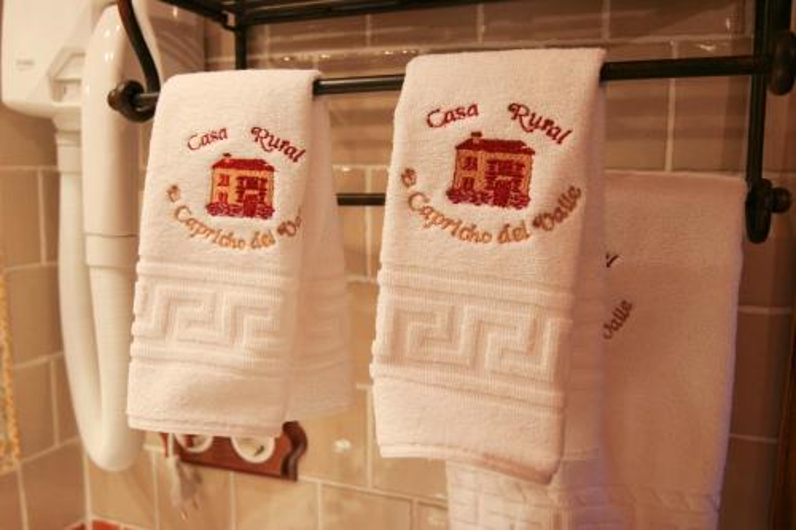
Figure out the length of the black metal rod seen at column 608, row 75. Tell me briefly.
Around 40.9 centimeters long.
How far is the embroidered white towel seen at column 486, row 257 from me, looking through this camera? Tell me briefly.
Somewhere near 63.7 centimeters.
